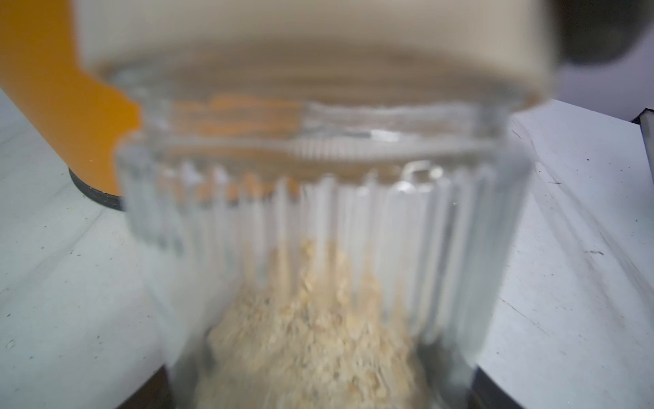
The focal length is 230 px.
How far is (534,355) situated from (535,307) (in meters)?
0.032

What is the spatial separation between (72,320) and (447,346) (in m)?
0.224

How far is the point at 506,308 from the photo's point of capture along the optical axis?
15.1 cm

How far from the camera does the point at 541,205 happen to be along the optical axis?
0.712ft

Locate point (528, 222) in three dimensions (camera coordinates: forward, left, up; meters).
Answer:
(0.202, -0.182, -0.017)

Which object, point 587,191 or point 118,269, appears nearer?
point 118,269

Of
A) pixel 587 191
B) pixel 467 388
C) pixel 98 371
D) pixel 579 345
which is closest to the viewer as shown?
pixel 467 388

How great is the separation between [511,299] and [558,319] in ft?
0.089

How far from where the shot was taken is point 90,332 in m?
0.129

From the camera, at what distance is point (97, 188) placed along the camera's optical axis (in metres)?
0.181

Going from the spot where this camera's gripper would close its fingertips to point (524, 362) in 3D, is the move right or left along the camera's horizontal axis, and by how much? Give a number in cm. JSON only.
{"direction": "right", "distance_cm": 11.6}

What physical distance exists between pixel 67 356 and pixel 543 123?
20.68 inches

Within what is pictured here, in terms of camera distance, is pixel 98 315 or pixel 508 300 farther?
pixel 508 300

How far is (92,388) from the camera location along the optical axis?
113mm

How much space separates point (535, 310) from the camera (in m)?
0.151

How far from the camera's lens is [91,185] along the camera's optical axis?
178 millimetres

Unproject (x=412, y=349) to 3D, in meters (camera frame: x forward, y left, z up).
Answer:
(0.089, -0.035, -0.053)

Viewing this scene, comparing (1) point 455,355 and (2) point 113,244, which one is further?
(2) point 113,244

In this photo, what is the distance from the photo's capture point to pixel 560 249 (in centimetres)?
18.5

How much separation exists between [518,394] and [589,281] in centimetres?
11.1

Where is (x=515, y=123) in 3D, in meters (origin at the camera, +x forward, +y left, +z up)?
(0.320, -0.271, 0.102)

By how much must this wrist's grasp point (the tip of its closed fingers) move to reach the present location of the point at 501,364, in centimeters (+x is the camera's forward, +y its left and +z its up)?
(3.5, -10.2, -3.6)

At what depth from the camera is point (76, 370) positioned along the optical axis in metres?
0.117

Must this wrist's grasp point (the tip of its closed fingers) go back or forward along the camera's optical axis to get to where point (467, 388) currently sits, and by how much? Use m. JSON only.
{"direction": "back", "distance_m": 0.031}

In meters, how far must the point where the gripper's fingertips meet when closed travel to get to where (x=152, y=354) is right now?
0.100

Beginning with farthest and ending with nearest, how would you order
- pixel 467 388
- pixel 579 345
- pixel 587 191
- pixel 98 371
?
pixel 587 191 > pixel 579 345 > pixel 98 371 > pixel 467 388

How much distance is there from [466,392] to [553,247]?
19.0 cm
